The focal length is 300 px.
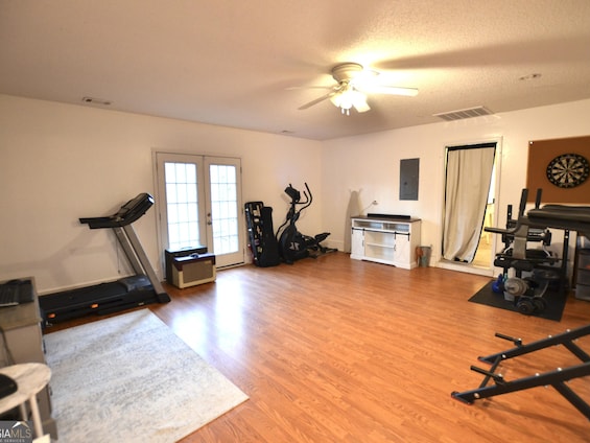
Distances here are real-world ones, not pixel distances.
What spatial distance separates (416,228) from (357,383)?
12.5 ft

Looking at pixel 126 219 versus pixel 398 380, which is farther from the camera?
pixel 126 219

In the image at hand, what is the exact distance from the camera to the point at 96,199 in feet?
13.8

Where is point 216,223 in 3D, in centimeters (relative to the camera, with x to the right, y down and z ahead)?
(-141, 3, 544)

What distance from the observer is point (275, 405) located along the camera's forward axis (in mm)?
2056

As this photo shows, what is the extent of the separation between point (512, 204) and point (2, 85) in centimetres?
661

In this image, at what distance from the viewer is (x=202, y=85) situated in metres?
3.24

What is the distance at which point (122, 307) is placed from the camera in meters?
3.77

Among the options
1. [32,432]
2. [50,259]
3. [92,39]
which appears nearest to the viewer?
[32,432]

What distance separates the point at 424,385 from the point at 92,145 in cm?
475

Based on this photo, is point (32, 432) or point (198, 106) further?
point (198, 106)

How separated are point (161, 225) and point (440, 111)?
4597mm

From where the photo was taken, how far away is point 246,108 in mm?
4147

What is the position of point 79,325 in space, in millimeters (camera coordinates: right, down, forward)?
(-2371, 1147, 3355)

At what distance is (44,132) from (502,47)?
5004mm

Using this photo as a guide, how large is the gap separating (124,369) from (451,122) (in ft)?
18.4

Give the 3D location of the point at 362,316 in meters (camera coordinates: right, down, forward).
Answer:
(0.78, 1.09, 3.43)

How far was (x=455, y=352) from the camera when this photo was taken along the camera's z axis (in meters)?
2.63

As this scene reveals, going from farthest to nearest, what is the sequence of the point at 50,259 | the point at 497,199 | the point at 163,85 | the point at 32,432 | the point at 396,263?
the point at 396,263 > the point at 497,199 > the point at 50,259 > the point at 163,85 > the point at 32,432

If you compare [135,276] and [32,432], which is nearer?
[32,432]

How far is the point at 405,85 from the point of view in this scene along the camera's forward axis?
3.26 meters

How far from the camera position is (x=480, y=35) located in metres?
2.19

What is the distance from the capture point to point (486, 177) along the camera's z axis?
484cm
